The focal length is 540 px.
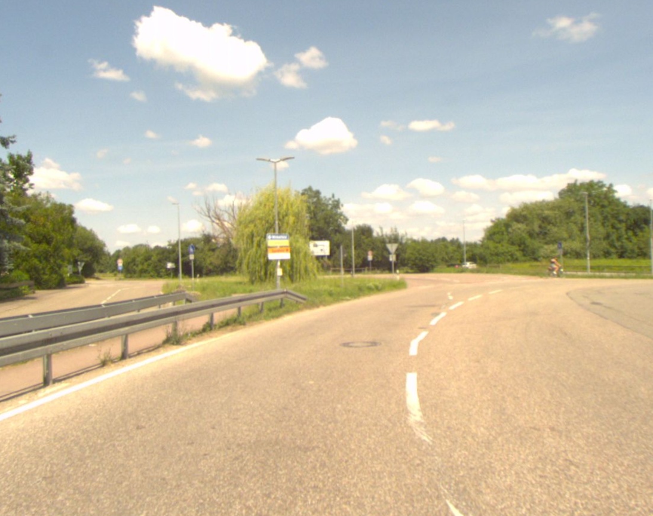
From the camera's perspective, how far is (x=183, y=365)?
8989mm

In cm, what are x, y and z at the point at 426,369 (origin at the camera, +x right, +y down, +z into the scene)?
(150, 169, 829)

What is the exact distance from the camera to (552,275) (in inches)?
1712

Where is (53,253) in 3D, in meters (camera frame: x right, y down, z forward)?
(-24.61, -0.39, 47.85)

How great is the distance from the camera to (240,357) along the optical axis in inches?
384

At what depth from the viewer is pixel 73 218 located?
5111cm

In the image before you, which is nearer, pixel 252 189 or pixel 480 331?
pixel 480 331

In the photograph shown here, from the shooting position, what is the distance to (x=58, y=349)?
6.77 metres

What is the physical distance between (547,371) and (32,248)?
47631 mm

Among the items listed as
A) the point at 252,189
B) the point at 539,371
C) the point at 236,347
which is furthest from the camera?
the point at 252,189

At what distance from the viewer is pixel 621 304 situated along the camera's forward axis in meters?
18.6

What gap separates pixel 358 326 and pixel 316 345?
148 inches

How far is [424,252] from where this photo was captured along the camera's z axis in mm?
69855

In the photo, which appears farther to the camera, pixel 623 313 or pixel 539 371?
pixel 623 313

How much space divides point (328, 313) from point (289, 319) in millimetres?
2986

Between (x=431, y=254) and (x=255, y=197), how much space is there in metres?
28.0

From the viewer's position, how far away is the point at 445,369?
8273 millimetres

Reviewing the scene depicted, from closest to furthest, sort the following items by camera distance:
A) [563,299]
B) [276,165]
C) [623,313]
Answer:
[623,313] → [563,299] → [276,165]

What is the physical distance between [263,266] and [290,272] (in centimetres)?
250

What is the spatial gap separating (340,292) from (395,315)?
9.68 metres

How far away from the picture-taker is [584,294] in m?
23.9

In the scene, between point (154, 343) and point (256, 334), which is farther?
point (256, 334)

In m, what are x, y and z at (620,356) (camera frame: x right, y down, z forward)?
(4.87, 1.64, 9.24)
